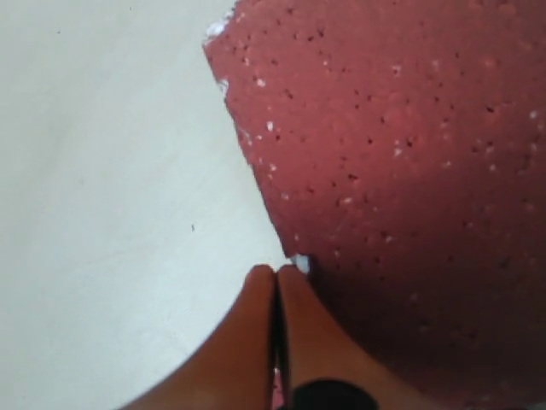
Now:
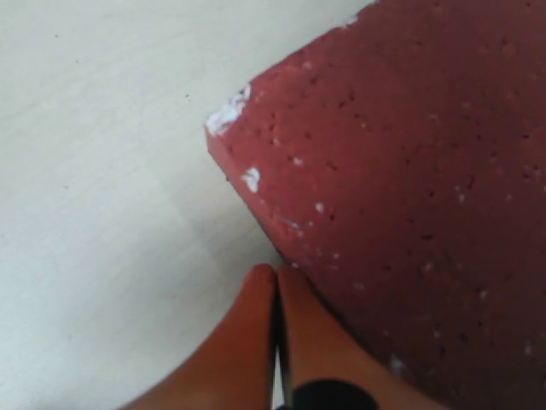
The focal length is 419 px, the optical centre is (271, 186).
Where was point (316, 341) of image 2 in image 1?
on the gripper
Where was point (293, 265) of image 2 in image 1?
moved
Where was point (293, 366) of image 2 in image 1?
on the gripper
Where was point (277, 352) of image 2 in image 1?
on the gripper
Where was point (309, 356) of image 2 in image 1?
on the gripper
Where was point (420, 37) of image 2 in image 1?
out of view
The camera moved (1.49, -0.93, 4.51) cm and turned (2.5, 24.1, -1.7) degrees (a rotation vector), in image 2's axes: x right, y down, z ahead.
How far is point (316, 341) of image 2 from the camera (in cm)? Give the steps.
In image 1: it moves with the camera, so can't triangulate
Depth by eye ≈ 7.8 cm
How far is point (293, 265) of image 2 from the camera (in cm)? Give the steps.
In image 1: it moved, so can't triangulate
Depth by eye ≈ 11.0 cm
